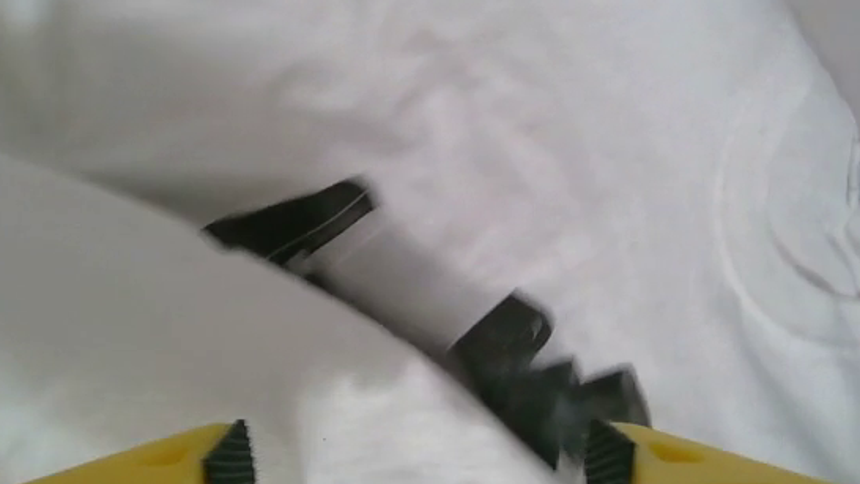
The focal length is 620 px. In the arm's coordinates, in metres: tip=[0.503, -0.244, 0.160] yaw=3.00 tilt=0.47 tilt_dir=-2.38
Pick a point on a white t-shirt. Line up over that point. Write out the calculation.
White t-shirt: at (542, 41)
Going straight down, the gripper lands at: (312, 299)
Gap right in the image ≈ 0.091 m
Gap up in the image ≈ 0.091 m
Image right, in the arm's axes = (cos(yaw), sin(yaw)) = (cos(3.00), sin(3.00)) = (-0.990, 0.141)
Image up, in the arm's axes = (-sin(yaw), cos(yaw)) = (-0.141, -0.990)
Move = gap right * image right + gap up * image up = 0.091 * (-0.990, 0.141) + 0.091 * (-0.141, -0.990) = (-0.103, -0.077) m
Target = tip + move = (0.503, -0.244) + (-0.103, -0.077) = (0.400, -0.321) m
Length of the move = sqrt((-0.103)^2 + (-0.077)^2) = 0.129 m
Lined up before moving (within 0.02 m)? 0.129 >= 0.02, so no
